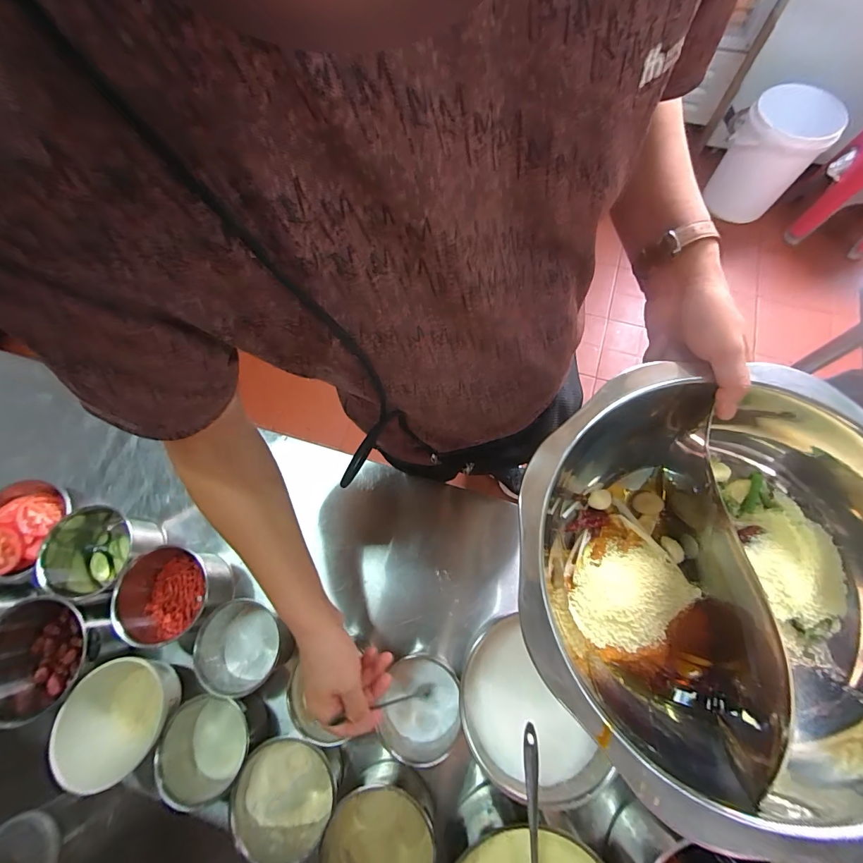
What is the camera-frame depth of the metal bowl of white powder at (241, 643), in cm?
58.5
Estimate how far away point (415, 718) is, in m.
0.534
